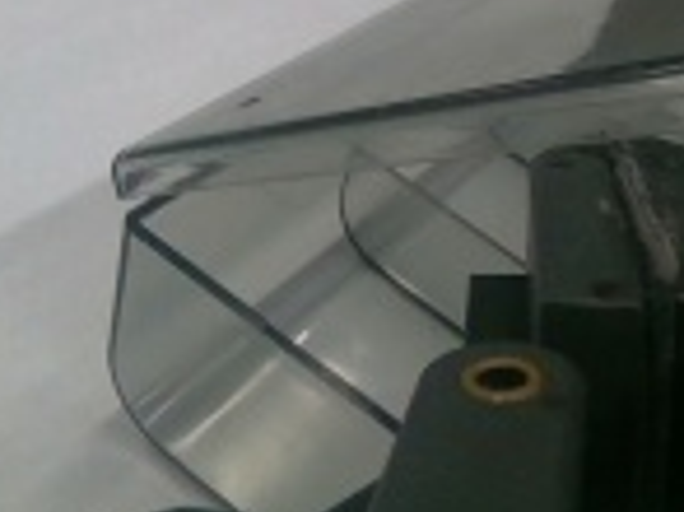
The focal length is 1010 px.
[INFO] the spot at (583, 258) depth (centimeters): 8.7
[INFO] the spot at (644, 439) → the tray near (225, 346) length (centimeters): 11.9
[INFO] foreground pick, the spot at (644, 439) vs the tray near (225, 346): spot at (644, 439)
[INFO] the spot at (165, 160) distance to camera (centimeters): 15.7
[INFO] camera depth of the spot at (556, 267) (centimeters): 8.5
